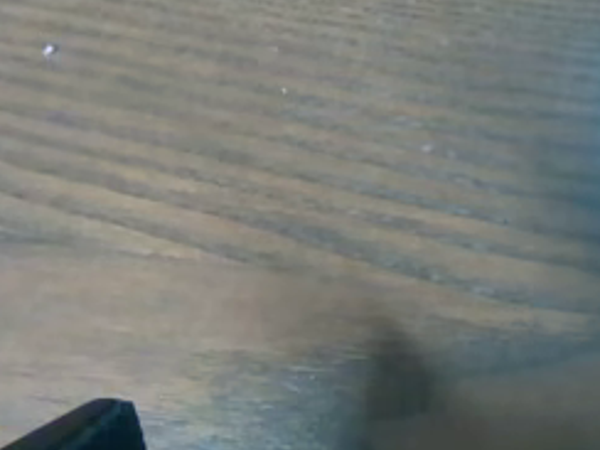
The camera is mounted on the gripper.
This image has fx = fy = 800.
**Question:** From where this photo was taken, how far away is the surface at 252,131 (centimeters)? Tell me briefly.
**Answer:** From the lens, the surface at 252,131 is about 20.3 cm away.

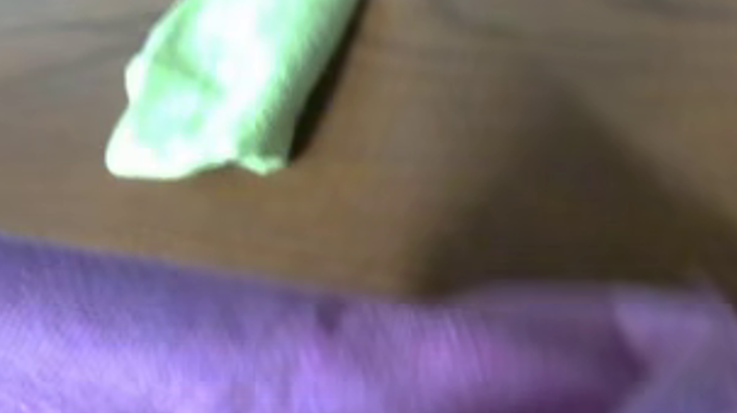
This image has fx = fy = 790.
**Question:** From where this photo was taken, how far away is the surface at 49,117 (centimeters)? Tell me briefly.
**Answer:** From the lens, the surface at 49,117 is about 67.9 cm away.

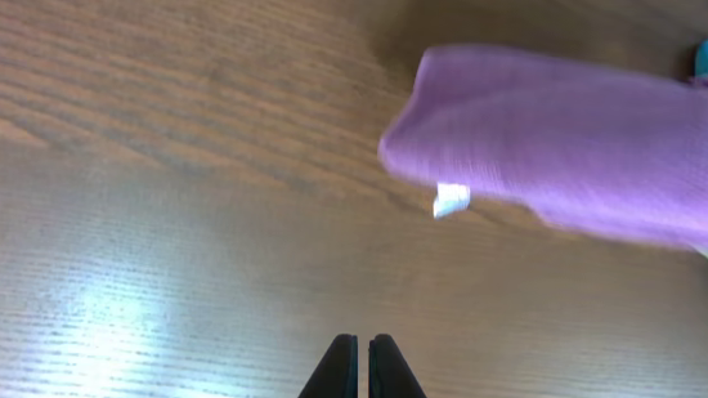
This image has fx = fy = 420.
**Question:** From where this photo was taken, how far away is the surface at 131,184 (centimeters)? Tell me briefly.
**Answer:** From the lens, the surface at 131,184 is about 29.4 cm away.

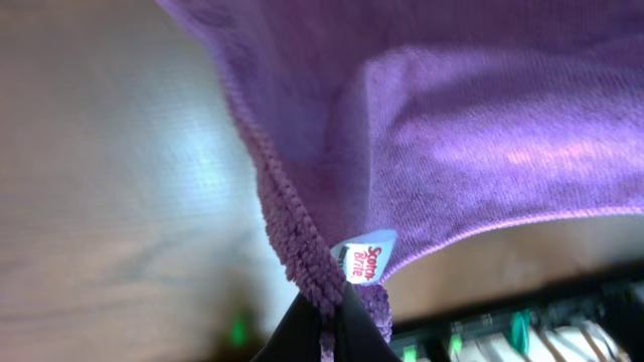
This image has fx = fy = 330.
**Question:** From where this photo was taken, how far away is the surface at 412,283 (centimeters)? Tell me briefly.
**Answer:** From the lens, the surface at 412,283 is about 38.3 cm away.

